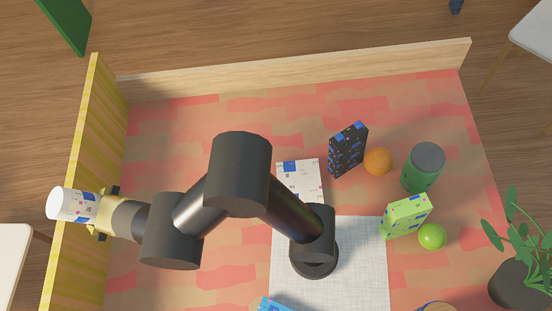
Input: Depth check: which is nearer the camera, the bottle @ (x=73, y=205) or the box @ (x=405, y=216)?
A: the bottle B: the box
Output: A
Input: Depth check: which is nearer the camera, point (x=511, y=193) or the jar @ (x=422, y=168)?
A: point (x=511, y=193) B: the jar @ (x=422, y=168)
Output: A
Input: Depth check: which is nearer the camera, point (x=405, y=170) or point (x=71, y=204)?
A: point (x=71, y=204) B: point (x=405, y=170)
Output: A
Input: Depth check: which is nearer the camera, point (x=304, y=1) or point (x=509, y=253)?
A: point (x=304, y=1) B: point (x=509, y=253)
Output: B
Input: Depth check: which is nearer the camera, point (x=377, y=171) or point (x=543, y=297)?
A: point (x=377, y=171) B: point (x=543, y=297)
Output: B
